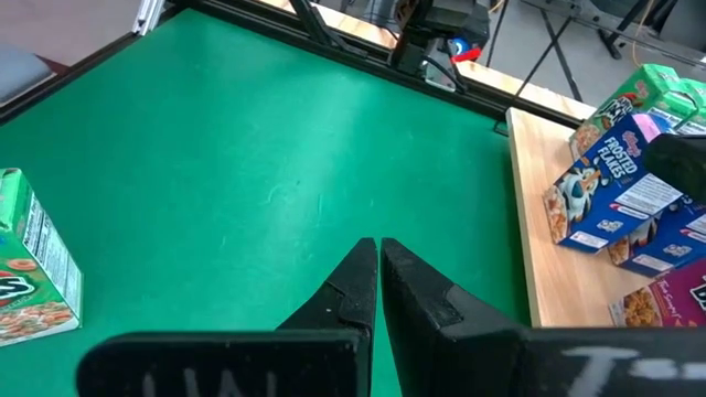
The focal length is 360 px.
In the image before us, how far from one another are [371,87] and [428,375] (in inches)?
20.55

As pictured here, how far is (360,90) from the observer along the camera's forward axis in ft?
1.74

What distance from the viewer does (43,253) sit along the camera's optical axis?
19.8 centimetres

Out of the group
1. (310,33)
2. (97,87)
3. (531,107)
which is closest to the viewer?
(97,87)

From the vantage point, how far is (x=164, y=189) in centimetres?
34.0

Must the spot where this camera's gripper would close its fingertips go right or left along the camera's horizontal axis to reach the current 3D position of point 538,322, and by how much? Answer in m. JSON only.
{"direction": "right", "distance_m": 0.147}

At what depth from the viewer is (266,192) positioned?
368 millimetres

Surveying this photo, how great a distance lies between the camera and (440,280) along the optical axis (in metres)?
0.08

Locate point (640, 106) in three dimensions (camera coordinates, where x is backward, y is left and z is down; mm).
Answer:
(-387, -317, -100)

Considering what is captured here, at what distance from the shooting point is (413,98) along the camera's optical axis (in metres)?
0.55

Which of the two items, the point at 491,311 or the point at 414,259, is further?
the point at 414,259

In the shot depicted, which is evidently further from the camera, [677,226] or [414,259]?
[677,226]

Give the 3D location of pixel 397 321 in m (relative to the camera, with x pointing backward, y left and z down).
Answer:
(-0.082, -0.011, 0.028)

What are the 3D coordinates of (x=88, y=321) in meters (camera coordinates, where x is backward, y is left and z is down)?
(-0.253, 0.186, 0.088)

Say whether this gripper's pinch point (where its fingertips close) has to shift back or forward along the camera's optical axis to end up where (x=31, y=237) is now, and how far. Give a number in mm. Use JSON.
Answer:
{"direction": "forward", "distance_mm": 76}

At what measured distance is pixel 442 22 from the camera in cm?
48.8

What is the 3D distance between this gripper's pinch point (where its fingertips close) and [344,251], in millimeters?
238

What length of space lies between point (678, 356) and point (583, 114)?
2.480ft

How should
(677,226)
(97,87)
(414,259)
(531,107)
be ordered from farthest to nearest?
(531,107) → (97,87) → (677,226) → (414,259)

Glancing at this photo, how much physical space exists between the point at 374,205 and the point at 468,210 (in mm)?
118

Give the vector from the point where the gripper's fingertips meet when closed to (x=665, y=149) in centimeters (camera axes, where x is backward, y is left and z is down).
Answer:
(-7.7, -15.6, -4.4)

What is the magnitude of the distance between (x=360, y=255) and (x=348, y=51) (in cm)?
52.8

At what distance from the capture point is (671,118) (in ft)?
1.22

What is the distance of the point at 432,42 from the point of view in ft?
1.76

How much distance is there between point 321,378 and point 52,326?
0.945 feet

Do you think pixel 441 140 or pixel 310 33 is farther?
pixel 310 33

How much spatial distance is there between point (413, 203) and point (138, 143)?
30.0 centimetres
